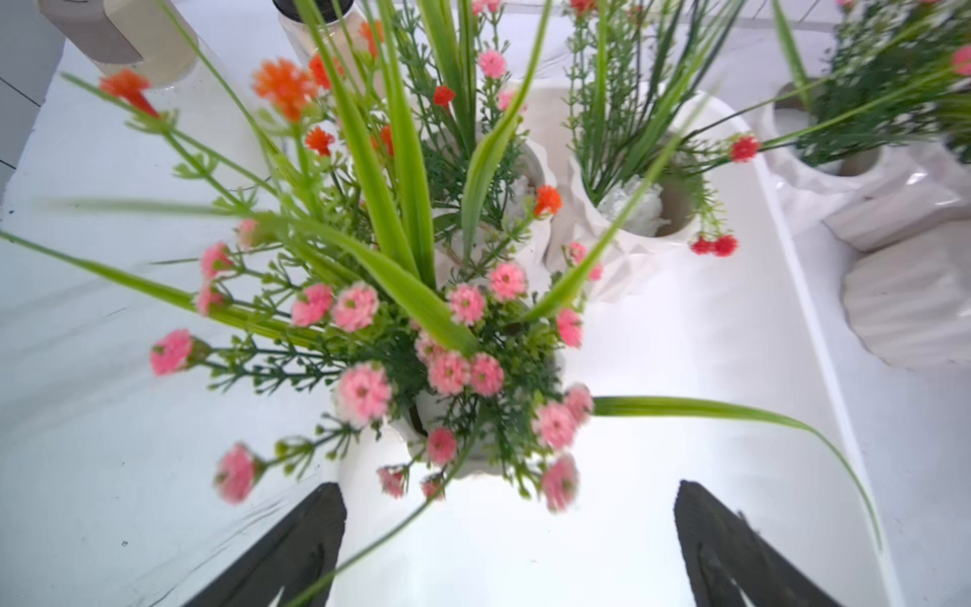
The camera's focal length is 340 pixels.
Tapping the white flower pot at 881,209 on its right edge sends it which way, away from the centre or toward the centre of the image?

toward the centre

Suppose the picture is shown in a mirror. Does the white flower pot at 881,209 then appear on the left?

yes

